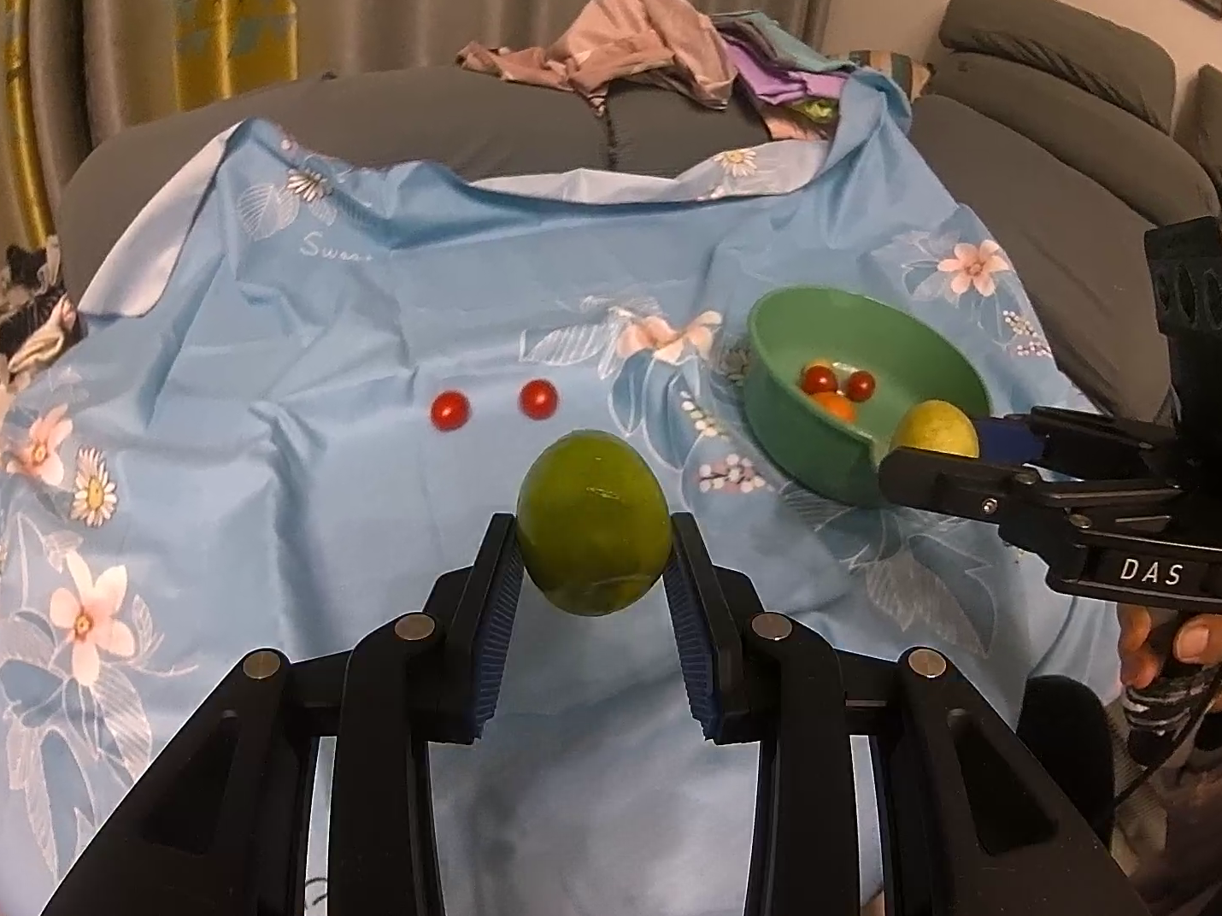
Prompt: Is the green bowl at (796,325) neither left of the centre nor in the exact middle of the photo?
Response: yes

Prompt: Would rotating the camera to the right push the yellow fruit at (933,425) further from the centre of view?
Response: no

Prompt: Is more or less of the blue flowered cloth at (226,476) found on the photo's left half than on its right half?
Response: more

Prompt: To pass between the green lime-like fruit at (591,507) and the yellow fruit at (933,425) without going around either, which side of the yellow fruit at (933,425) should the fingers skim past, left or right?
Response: left

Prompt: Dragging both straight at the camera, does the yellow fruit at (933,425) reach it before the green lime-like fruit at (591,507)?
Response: no

